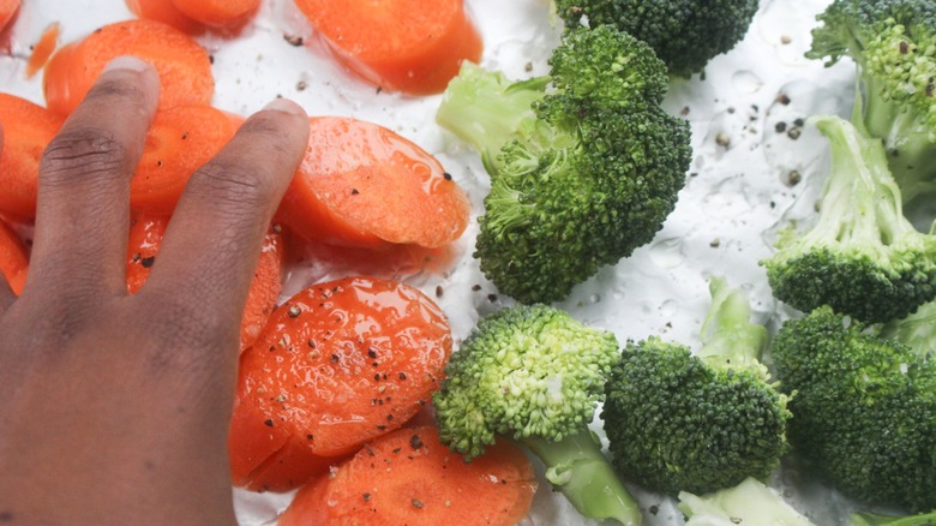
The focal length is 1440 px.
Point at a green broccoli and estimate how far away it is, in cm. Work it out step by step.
Pixel: (569, 162)
Edges: (521, 302), (615, 30)
Size in pixels = sqrt((615 - 521)^2 + (302 - 30)^2) = 288 px
Actual size ≈ 6.3 cm
Depth = focal length * actual size / size in pixels = 1440 * 6.3 / 288 = 31.5 cm
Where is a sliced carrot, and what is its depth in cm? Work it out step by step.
Pixel: (334, 377)
Edges: (233, 464), (427, 298)
Size in pixels = sqrt((427 - 233)^2 + (464 - 298)^2) = 255 px
Actual size ≈ 5.6 cm
Depth = focal length * actual size / size in pixels = 1440 * 5.6 / 255 = 31.6 cm
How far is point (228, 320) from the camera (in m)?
0.274
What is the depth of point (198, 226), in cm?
27.9
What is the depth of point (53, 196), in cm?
28.0
